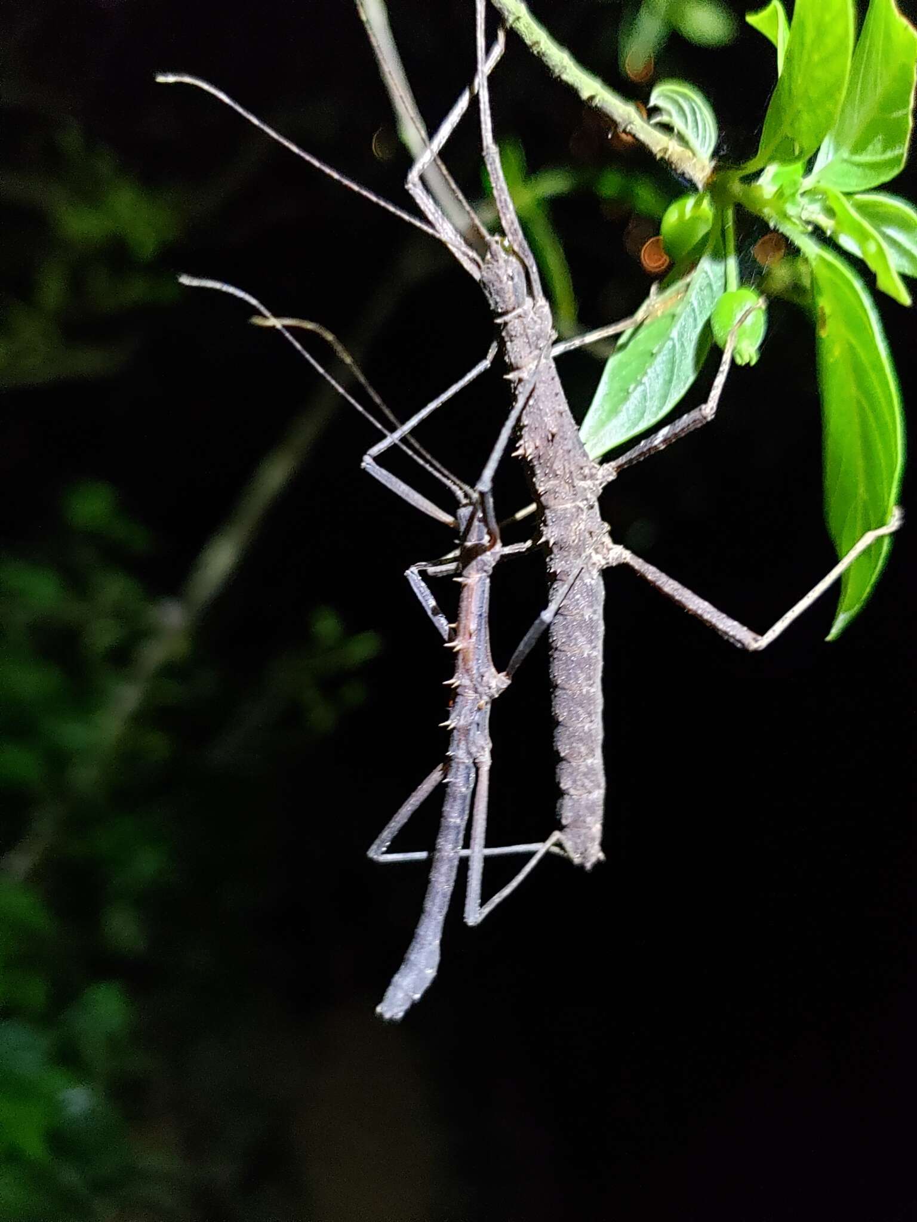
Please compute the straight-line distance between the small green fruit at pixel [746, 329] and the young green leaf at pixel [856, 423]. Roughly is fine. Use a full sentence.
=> The small green fruit at pixel [746, 329] and the young green leaf at pixel [856, 423] are 16 mm apart.
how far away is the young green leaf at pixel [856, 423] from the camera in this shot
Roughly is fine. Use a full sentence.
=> The young green leaf at pixel [856, 423] is at a depth of 120 mm.
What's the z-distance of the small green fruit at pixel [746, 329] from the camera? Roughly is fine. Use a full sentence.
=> Looking through the camera, the small green fruit at pixel [746, 329] is about 125 mm away.
